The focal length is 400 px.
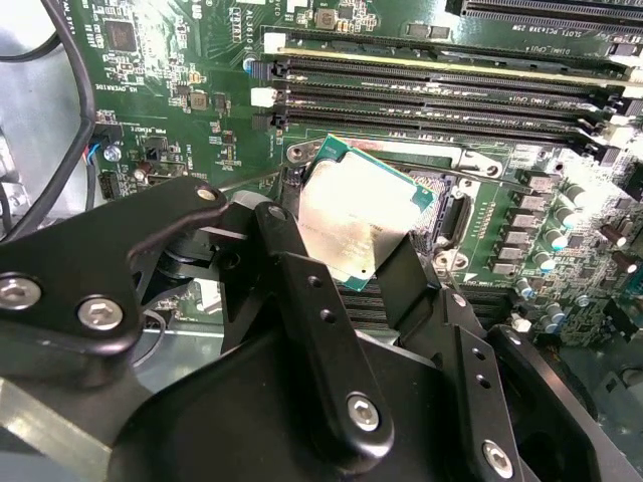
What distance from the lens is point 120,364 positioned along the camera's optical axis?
0.063 meters

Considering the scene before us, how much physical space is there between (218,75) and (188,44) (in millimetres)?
16

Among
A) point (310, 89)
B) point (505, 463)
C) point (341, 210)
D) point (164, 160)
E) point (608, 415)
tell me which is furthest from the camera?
point (608, 415)

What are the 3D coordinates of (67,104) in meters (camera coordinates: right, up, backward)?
(-0.120, 0.063, -0.187)

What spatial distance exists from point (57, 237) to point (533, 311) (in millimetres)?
223

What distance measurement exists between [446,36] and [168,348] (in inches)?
8.56

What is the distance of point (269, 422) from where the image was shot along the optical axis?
0.211 feet

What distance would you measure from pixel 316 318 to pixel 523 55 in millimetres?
149

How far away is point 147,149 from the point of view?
0.181 m

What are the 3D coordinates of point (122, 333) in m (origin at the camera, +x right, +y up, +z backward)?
(-0.032, -0.015, -0.063)

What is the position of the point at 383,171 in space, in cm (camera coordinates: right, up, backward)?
(2.2, 2.3, -13.9)

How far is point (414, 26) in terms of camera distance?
15.7 centimetres

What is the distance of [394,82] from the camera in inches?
6.53

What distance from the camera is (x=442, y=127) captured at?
0.177m

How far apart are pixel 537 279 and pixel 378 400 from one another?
0.194 metres

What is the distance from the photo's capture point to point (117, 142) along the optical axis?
18.5 cm

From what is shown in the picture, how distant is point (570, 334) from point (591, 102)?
15.5cm

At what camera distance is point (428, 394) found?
84mm

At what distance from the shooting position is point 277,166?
191 millimetres

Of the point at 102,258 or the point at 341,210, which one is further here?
the point at 341,210

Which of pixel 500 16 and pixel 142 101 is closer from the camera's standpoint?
pixel 500 16

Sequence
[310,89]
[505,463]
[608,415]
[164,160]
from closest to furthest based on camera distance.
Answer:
[505,463] < [310,89] < [164,160] < [608,415]

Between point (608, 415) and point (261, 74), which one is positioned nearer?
point (261, 74)
